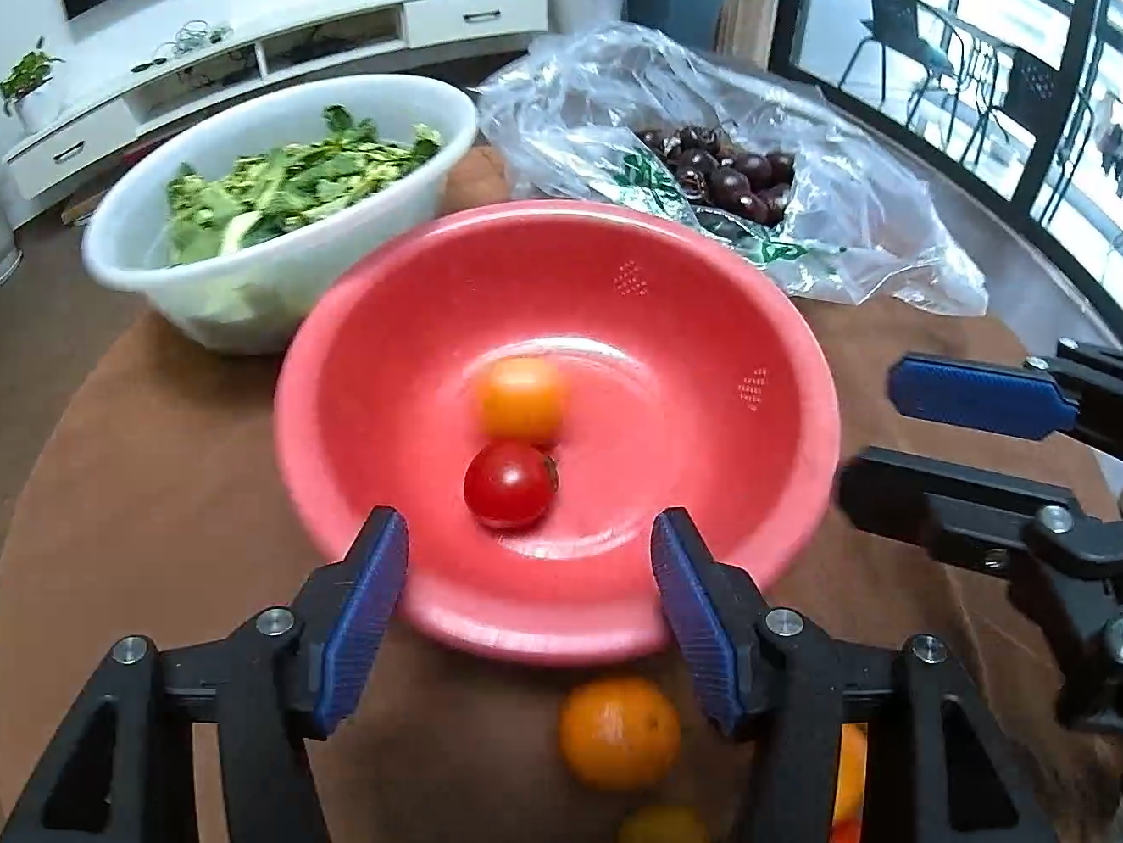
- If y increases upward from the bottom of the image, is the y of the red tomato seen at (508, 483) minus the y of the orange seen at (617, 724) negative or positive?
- Positive.
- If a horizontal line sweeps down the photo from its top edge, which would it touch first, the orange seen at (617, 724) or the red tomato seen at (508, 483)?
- The red tomato.
